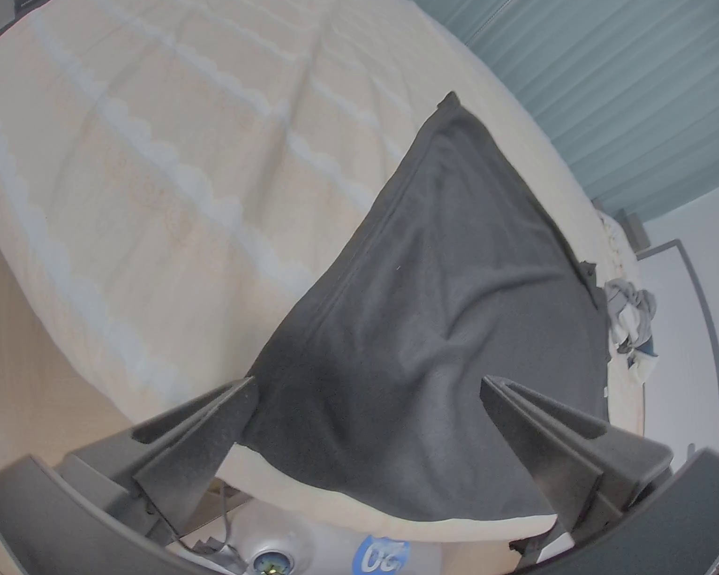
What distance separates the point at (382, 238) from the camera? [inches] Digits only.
6.0
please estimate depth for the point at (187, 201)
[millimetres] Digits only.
101
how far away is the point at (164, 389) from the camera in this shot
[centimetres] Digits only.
8.5
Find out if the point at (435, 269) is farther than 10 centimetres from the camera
Yes
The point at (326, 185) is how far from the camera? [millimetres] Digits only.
145
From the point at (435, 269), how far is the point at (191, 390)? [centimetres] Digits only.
15.7
